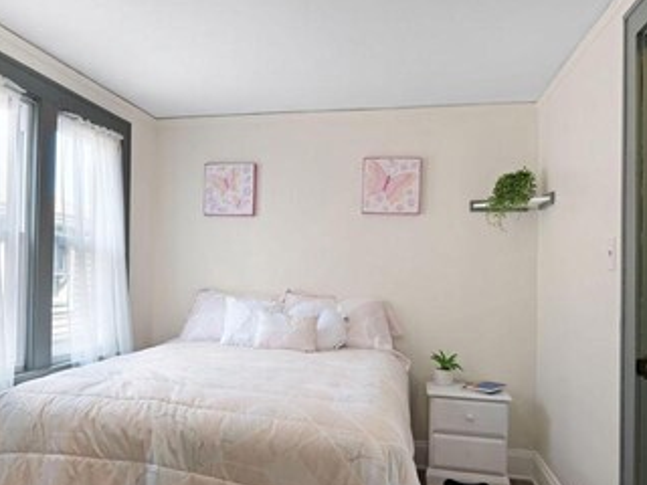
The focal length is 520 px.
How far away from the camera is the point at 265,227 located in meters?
3.79

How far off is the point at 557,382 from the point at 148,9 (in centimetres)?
281

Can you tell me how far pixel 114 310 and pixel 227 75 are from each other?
1.61m

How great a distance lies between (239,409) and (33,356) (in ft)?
4.83

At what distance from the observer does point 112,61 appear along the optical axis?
2817 millimetres

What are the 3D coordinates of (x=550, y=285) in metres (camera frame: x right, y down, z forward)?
(1.28, 0.27, 3.20)

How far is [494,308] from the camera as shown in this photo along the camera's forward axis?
3.59 m

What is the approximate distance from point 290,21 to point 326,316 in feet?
5.63

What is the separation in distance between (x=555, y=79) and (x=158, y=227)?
278cm

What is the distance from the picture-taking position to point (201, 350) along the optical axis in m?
2.94

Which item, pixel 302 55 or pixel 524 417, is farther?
pixel 524 417

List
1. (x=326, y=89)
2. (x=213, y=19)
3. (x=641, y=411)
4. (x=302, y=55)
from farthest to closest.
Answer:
(x=326, y=89) > (x=302, y=55) > (x=213, y=19) > (x=641, y=411)

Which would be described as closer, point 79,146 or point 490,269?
point 79,146

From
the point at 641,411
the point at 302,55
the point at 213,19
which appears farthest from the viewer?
the point at 302,55

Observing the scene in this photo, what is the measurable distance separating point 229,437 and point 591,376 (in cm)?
167

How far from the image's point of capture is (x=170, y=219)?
3.89 meters

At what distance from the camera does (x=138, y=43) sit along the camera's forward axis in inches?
102

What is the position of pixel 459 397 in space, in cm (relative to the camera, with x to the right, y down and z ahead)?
(77, 92, 311)

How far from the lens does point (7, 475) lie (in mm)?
1654

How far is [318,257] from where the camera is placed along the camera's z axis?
3722 millimetres

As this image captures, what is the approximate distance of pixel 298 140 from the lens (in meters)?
3.81

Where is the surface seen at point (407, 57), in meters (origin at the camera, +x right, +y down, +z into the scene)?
(0.41, -0.96, 2.91)

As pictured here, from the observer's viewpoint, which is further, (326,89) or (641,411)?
(326,89)
